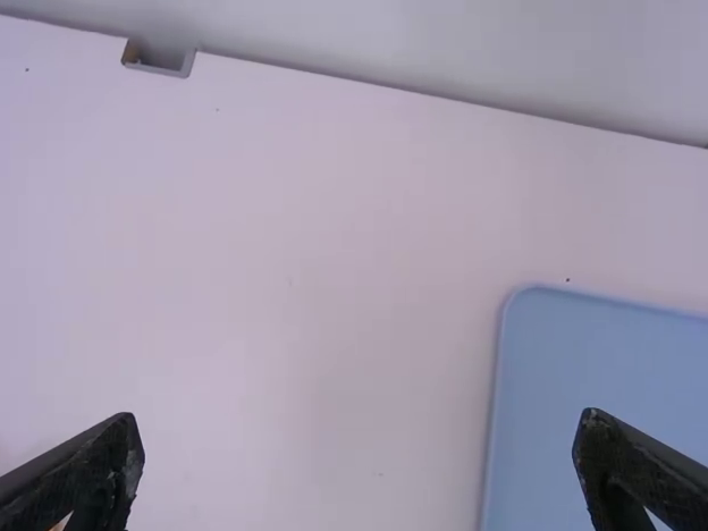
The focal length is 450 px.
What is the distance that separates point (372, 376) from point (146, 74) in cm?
34.5

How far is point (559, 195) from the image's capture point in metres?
0.418

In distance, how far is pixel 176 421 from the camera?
34.4cm

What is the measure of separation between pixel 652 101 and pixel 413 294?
30.0 centimetres

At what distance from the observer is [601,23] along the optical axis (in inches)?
13.88

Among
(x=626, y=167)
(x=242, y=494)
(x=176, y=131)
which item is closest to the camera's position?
(x=242, y=494)

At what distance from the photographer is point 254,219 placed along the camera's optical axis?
0.389 meters

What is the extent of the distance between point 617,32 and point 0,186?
53.0cm

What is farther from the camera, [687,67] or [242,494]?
[687,67]

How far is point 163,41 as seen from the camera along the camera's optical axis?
44.9 cm

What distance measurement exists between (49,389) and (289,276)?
0.675 feet

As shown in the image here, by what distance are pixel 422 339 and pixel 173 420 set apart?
209 mm

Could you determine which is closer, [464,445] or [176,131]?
[464,445]

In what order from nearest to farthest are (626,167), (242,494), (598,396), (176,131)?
1. (242,494)
2. (598,396)
3. (176,131)
4. (626,167)

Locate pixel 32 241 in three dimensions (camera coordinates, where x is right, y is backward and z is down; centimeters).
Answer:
(-26.9, -37.0, -2.0)

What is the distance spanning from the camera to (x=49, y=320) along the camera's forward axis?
0.355 metres

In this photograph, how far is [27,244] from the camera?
36.9cm

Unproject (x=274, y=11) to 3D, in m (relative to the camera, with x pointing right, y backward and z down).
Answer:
(-0.071, -0.396, -0.225)

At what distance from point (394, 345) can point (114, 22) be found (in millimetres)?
410

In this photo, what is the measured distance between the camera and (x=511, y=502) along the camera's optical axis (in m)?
0.345

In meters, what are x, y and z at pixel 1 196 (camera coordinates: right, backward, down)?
(-0.299, -0.377, -0.058)

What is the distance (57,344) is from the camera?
351 millimetres

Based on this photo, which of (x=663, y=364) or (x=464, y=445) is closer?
(x=464, y=445)
